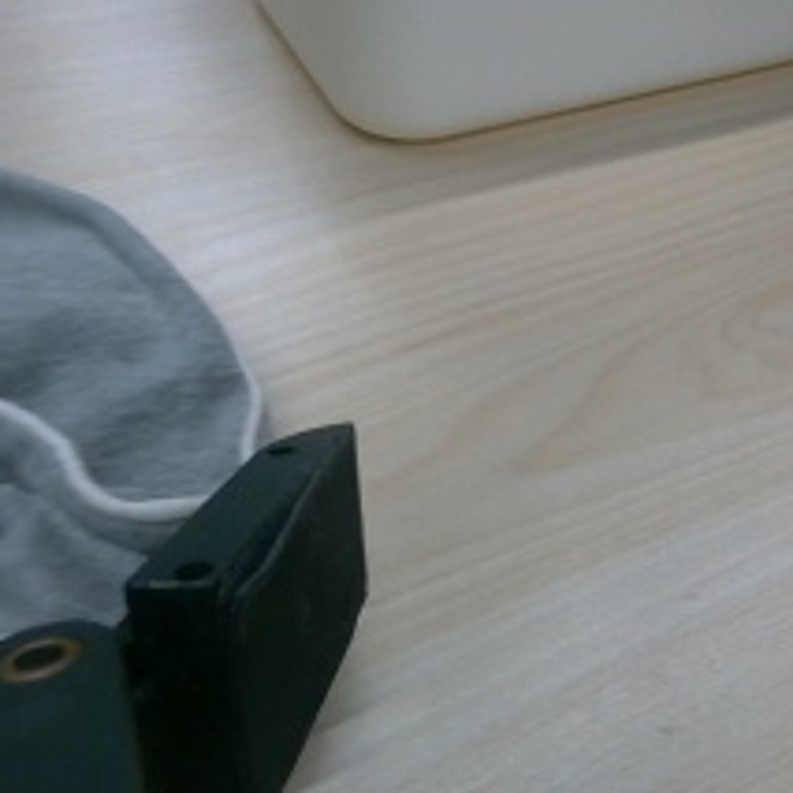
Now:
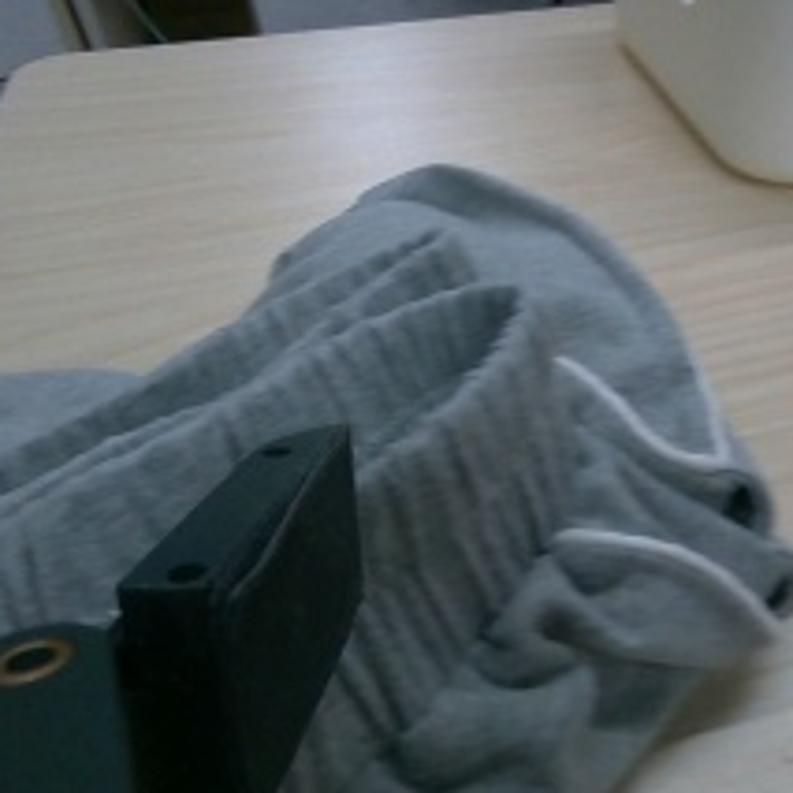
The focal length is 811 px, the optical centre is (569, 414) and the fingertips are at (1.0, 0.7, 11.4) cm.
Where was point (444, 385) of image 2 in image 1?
out of view
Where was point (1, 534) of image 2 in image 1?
out of view
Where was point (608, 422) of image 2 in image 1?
[48, 473]
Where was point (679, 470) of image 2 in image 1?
[125, 525]
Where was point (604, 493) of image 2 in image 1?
[1, 576]
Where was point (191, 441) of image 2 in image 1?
out of view
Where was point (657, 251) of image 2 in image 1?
[263, 231]
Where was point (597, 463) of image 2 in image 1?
[6, 535]
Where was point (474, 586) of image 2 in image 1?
out of view
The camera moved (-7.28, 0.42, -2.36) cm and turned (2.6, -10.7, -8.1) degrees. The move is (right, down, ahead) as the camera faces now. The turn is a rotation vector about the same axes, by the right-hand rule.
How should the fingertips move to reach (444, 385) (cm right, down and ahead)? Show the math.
In image 1: out of view, so can't triangulate
Depth: about 16.2 cm
Right of the camera = (x - centre x) * depth / focal length = (444 - 569) * 16.2 / 811 = -2.5 cm
Down from the camera = (y - centre y) * depth / focal length = (385 - 414) * 16.2 / 811 = -0.6 cm
From the fingertips = (right, down, depth) - fingertips = (-2.5, -0.6, 16.2) - (1.0, 0.7, 11.4) = (-3.5, -1.3, 4.8) cm
Between the fingers? no
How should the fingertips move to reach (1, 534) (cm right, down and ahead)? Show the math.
In image 1: out of view, so can't triangulate
Depth: about 12.4 cm
Right of the camera = (x - centre x) * depth / focal length = (1 - 569) * 12.4 / 811 = -8.7 cm
Down from the camera = (y - centre y) * depth / focal length = (534 - 414) * 12.4 / 811 = 1.8 cm
From the fingertips = (right, down, depth) - fingertips = (-8.7, 1.8, 12.4) - (1.0, 0.7, 11.4) = (-9.7, 1.1, 1.0) cm
Between the fingers? no
